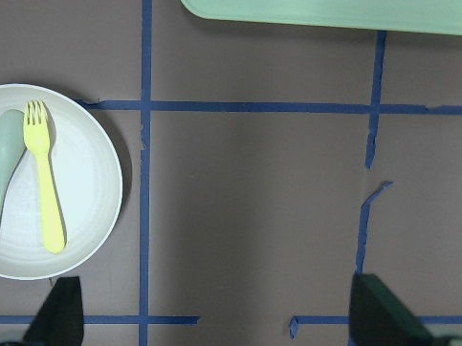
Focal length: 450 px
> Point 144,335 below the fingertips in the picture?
Yes.
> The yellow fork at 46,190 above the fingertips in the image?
Yes.
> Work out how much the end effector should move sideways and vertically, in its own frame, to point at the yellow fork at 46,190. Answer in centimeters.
15.9cm left, 3.6cm down.
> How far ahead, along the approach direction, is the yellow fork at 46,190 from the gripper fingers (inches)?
About 11.7in.
